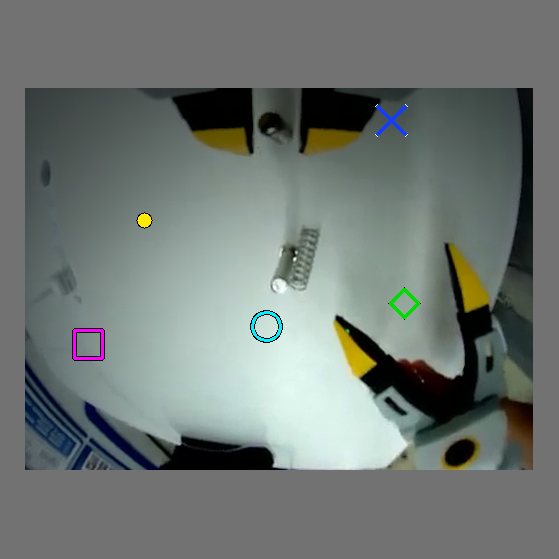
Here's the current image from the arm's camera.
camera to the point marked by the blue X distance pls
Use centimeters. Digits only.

14.4

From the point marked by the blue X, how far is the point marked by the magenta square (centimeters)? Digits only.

57.7

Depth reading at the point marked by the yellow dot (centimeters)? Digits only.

21.7

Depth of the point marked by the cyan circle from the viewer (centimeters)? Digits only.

25.4

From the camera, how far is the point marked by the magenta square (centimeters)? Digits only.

36.4

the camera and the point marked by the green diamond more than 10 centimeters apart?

Yes

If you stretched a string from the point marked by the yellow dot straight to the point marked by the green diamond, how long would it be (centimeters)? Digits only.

27.5

